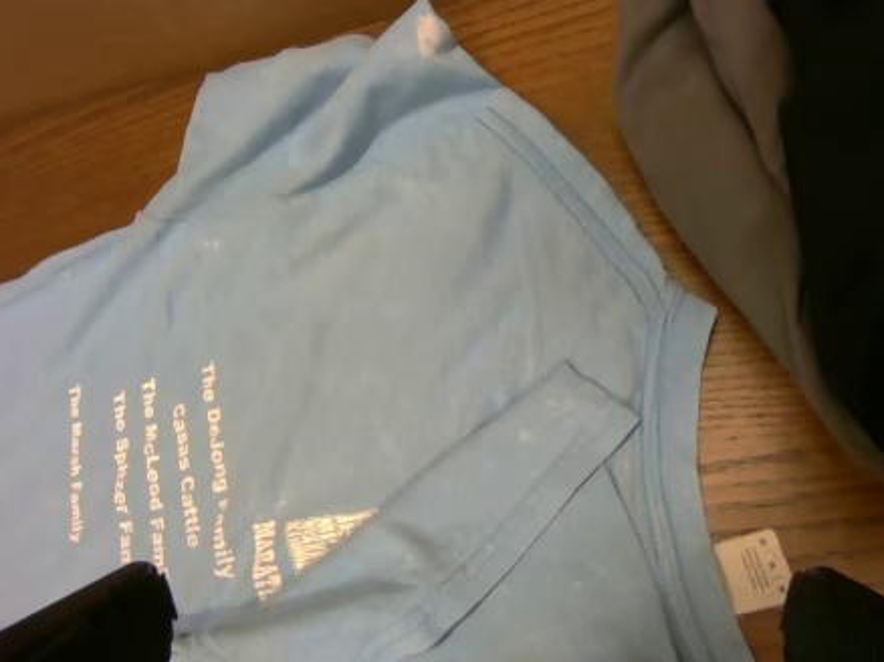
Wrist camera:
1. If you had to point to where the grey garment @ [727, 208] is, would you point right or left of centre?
Right
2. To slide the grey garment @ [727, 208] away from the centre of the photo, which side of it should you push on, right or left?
Left
